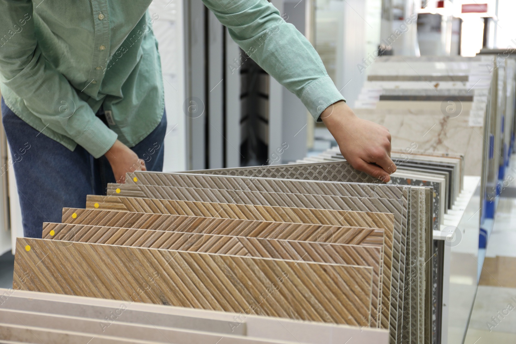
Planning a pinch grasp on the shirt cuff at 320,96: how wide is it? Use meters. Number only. 0.09
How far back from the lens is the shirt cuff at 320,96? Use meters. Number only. 1.58
